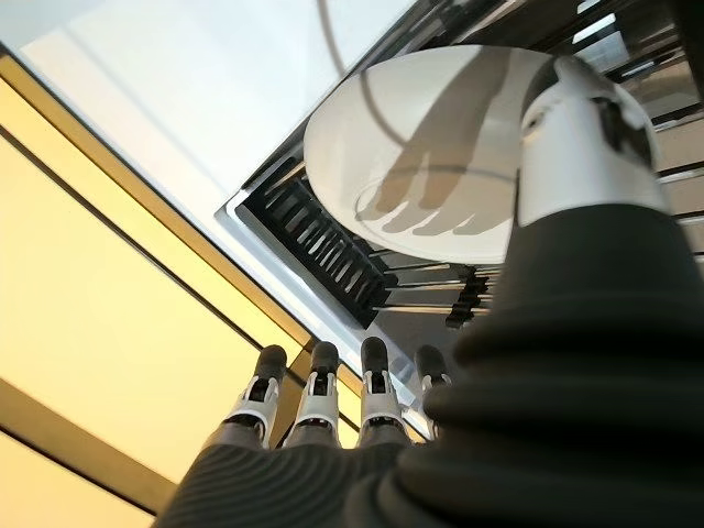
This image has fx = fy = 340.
The depth of point (336, 283) is 0.40 meters.
The distance from the camera to point (89, 135) is 0.38 meters.
The extra depth of point (268, 308) over point (348, 265) is 0.09 meters.
